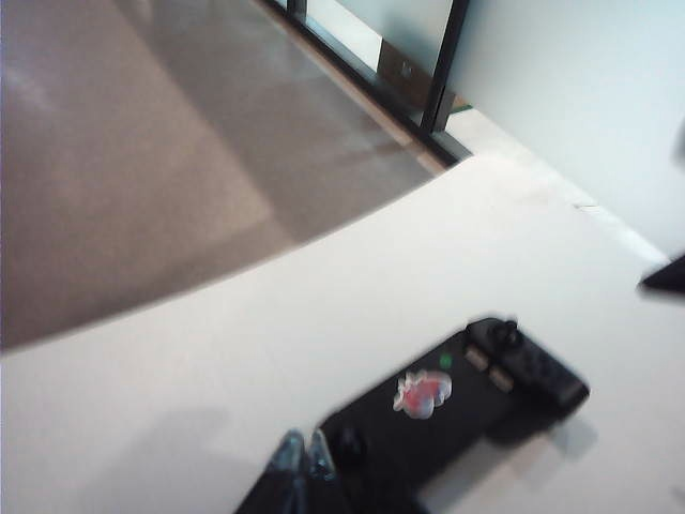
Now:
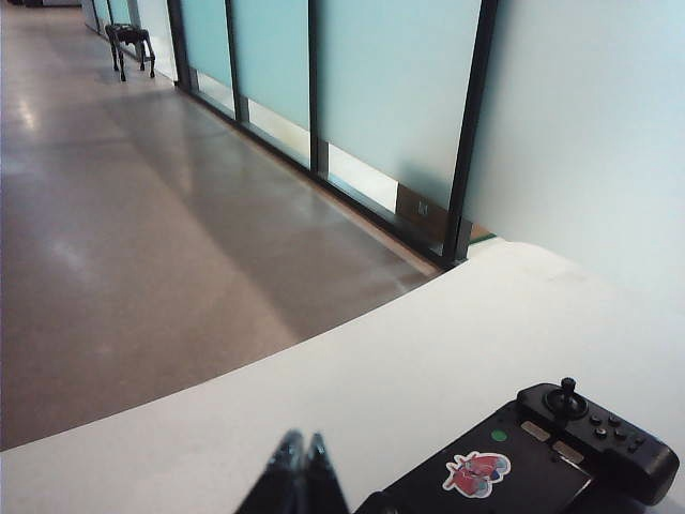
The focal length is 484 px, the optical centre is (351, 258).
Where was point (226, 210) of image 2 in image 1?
[193, 52]
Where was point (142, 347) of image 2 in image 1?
[112, 203]
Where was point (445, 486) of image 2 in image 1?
[395, 408]
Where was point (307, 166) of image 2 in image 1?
[283, 4]
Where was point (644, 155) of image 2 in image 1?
[640, 46]
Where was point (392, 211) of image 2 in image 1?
[373, 69]
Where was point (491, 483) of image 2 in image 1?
[433, 406]
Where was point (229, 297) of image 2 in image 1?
[199, 155]
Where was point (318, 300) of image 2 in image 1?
[291, 165]
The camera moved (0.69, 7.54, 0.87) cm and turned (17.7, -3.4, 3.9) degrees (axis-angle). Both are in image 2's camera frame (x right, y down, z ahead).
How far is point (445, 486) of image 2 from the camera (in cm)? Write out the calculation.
Same point in image 1: (395, 408)
Lens distortion: small
Without the rotation = (395, 408) rotated by (-17.7, 3.4, -3.9) degrees = (452, 593)
Parallax in y = 593 - 486 = 107 px
Pixels from centre = 593 - 258 = 335 px
Depth = (focal length * move down - pixels from centre * move ahead) / parallax = (484 * 7.54 - 335 * 0.87) / 107 = (3649.36 - 291.45) / 107 = 3357.91 / 107 = 31.4 cm
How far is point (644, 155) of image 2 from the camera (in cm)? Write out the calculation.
Same point in image 1: (640, 46)
Lens distortion: small
Without the rotation = (640, 46) rotated by (-17.7, 3.4, -3.9) degrees = (643, 185)
Parallax in y = 185 - 155 = 30 px
Pixels from centre = 185 - 258 = -73 px
Depth = (focal length * move down - pixels from centre * move ahead) / parallax = (484 * 7.54 - (-73) * 0.87) / 30 = (3649.36 - (-63.51)) / 30 = 3712.87 / 30 = 123.8 cm
